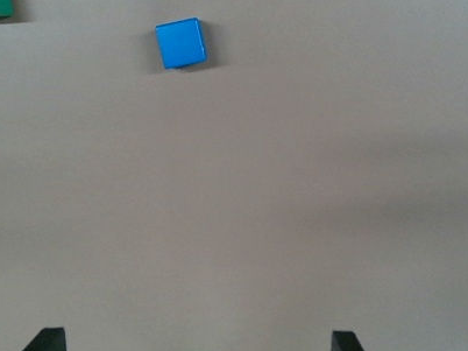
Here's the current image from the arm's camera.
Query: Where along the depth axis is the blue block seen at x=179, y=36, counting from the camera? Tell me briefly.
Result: Roughly 20.5 in from the viewpoint.
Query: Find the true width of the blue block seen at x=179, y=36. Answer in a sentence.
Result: My estimate is 2.0 in.
